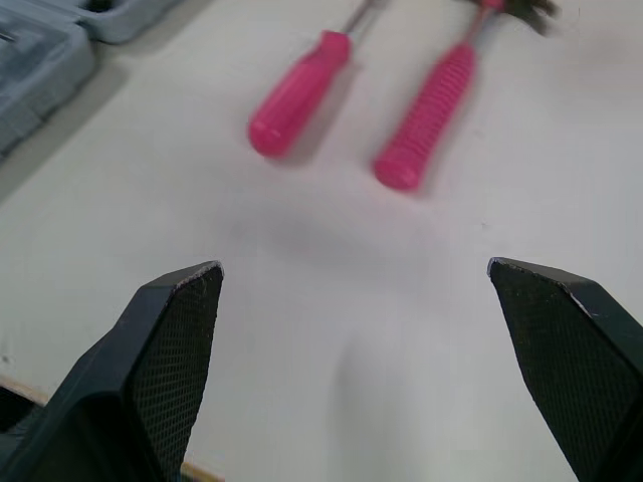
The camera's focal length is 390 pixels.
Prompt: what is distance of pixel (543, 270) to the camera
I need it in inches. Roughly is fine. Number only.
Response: 3

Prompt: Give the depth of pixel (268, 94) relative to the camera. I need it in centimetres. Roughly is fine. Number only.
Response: 21

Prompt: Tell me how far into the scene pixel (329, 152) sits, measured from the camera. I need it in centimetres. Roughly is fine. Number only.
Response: 19

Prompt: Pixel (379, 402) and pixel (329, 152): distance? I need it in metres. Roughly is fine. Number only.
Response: 0.12

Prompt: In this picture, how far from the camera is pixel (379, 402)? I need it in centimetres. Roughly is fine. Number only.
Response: 14

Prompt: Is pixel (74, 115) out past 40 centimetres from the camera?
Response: No

